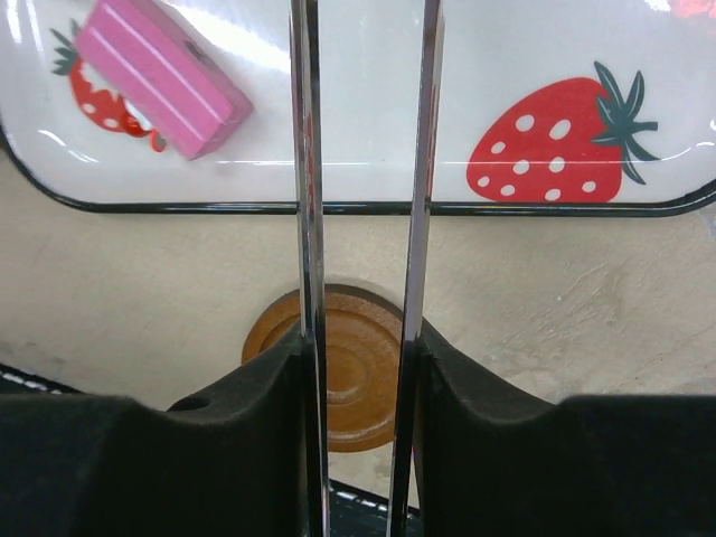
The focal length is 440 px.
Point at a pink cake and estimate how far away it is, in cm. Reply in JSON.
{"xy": [130, 39], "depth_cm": 17.6}
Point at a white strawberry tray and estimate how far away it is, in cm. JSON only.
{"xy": [577, 106], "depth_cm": 19.7}
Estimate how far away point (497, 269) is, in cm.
23.3
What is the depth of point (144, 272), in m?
0.25
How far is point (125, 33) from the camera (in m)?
0.17
